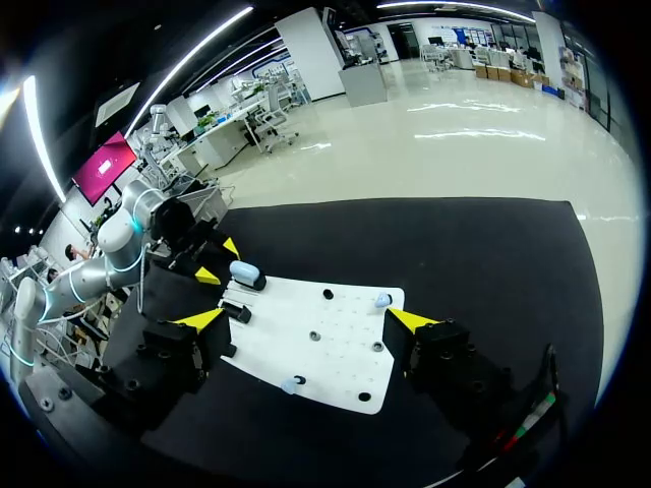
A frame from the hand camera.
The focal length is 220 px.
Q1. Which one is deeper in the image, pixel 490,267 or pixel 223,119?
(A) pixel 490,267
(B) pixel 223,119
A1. B

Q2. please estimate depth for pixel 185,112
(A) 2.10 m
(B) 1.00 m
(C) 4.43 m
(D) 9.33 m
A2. C

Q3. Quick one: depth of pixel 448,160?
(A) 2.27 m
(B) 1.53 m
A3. B

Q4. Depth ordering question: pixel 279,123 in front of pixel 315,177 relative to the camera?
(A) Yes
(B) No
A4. B

